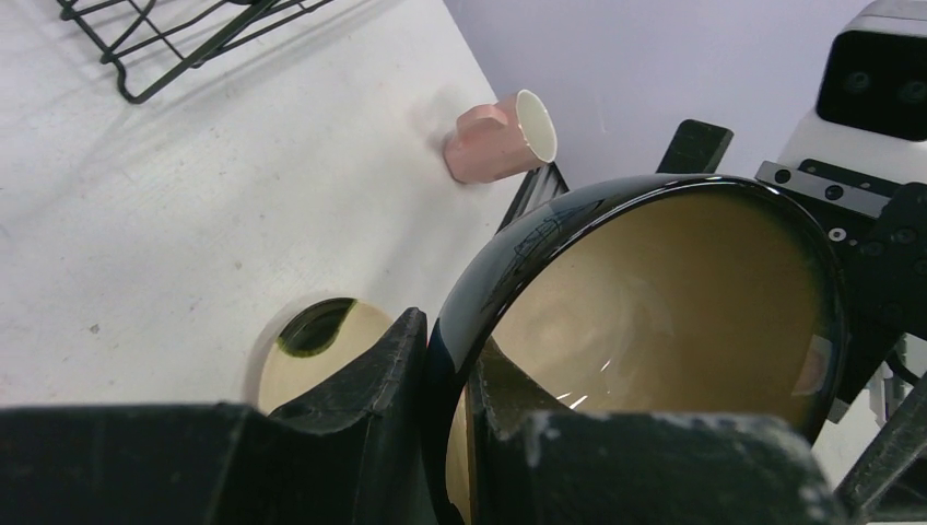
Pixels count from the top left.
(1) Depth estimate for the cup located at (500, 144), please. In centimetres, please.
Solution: 49.7 cm
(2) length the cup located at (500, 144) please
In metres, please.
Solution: 0.129 m
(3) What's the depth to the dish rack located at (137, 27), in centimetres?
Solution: 31.2 cm
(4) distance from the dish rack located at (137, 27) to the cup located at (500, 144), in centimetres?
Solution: 31.9 cm
